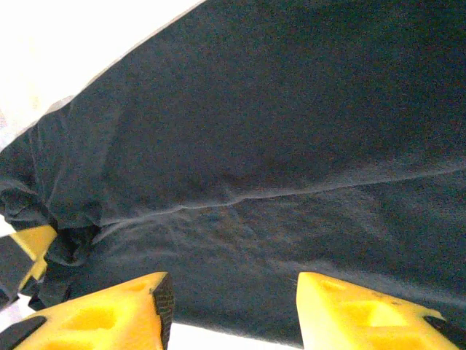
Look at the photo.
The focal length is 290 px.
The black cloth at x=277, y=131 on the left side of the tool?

No.

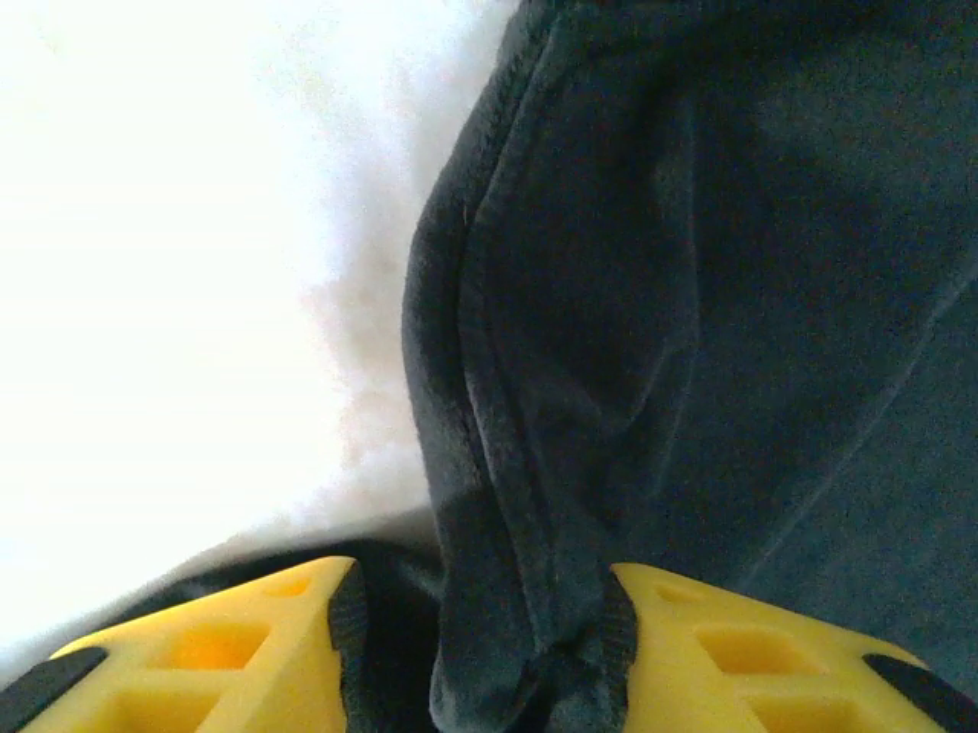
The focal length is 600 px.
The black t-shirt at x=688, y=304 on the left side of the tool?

No.

